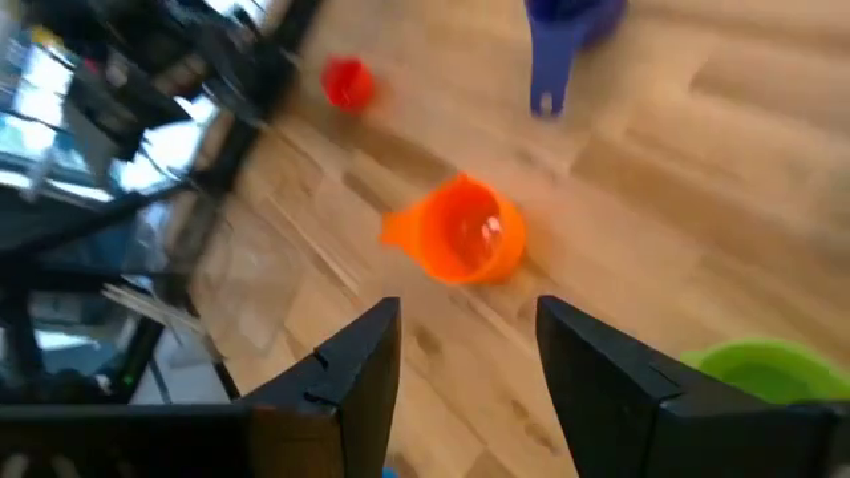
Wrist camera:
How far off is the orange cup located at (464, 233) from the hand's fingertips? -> ~0.290 metres
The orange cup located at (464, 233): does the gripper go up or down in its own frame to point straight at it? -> down
